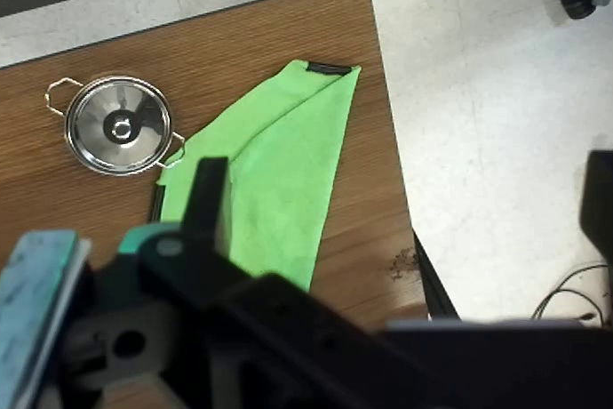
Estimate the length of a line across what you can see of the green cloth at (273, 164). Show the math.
Physical size ≈ 16.2 cm
Opposite edges: (186, 144), (333, 178)
Size in the image = √((333 - 186)² + (178 - 144)²) = 151 px
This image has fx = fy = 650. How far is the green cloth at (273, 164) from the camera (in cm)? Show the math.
Depth = focal length × physical size / size in the image = 650 × 16.2 / 151 = 69.7 cm
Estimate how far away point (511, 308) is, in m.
1.655
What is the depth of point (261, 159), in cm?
69.3
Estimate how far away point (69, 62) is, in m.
0.632
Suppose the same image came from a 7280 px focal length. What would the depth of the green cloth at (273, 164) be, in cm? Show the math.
Depth = focal length × physical size / size in the image = 7280 × 16.2 / 151 = 781.0 cm
